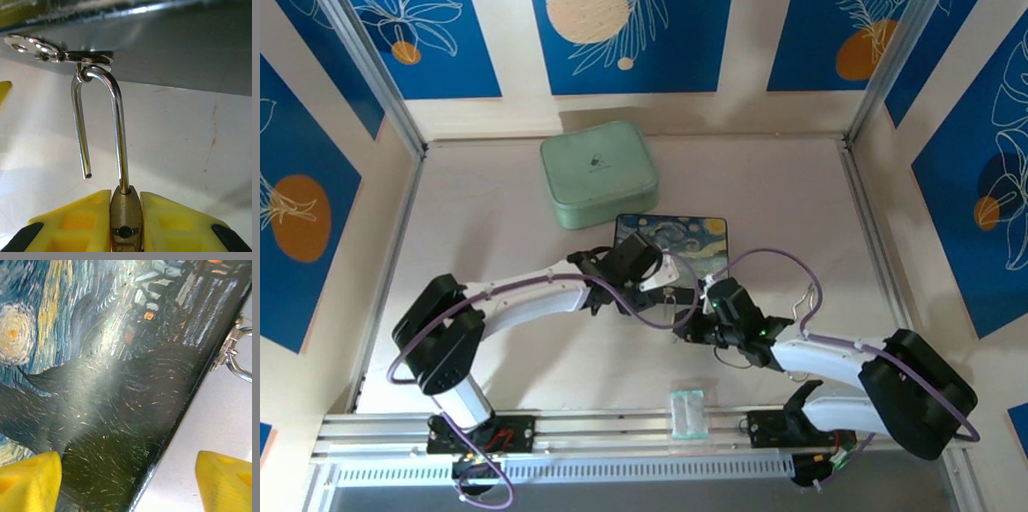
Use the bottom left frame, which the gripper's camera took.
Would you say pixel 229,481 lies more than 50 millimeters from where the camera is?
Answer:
yes
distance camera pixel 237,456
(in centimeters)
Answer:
14.4 centimeters
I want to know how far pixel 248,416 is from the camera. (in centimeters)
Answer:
14.1 centimeters
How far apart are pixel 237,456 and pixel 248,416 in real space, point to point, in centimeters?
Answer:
2.9 centimeters
